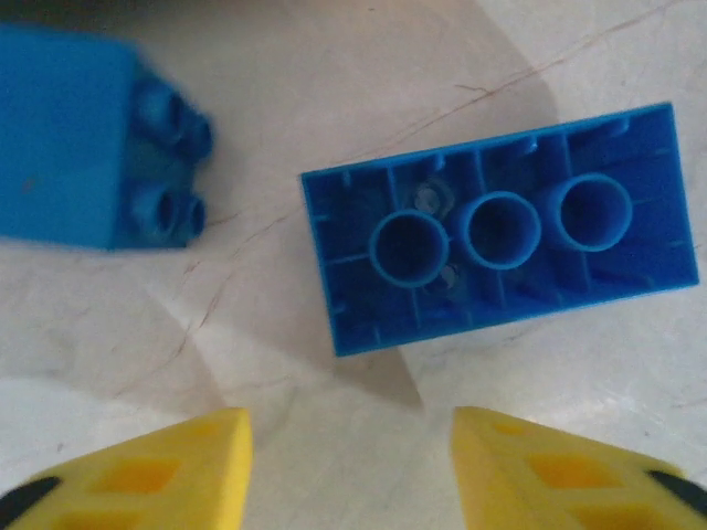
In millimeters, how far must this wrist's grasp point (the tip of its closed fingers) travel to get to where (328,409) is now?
8

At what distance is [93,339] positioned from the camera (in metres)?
0.097

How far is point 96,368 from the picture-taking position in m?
0.097

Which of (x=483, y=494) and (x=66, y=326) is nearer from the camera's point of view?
(x=483, y=494)

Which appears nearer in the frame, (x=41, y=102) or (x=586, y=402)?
(x=41, y=102)

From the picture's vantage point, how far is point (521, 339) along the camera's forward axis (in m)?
0.097

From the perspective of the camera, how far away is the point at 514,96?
9.5 centimetres

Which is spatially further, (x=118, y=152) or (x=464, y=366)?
(x=464, y=366)

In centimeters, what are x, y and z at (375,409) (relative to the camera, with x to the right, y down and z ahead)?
(0.6, 3.2, 9.8)

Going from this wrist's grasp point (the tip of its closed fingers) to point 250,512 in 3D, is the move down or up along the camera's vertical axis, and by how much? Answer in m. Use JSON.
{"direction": "down", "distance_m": 0.022}

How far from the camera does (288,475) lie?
0.323 ft

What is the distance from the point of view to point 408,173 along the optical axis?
91mm

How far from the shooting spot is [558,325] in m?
0.097

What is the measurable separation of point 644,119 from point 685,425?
7.3 centimetres

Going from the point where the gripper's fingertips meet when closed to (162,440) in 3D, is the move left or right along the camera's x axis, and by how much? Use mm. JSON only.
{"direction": "left", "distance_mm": 33}

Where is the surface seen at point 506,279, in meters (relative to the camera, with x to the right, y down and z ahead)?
(0.034, 0.003, 0.093)

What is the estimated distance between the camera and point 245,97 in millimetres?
95

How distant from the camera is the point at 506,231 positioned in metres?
0.083

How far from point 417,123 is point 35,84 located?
0.227ft

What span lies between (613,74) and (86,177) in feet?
0.349

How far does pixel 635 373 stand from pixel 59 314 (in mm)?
131

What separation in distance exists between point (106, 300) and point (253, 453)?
0.156ft

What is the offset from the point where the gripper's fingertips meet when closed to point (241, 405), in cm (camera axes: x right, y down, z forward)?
(-2.5, -0.4, 0.5)

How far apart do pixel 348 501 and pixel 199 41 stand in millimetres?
108

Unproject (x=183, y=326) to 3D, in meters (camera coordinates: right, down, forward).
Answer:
(-0.037, 0.013, 0.097)
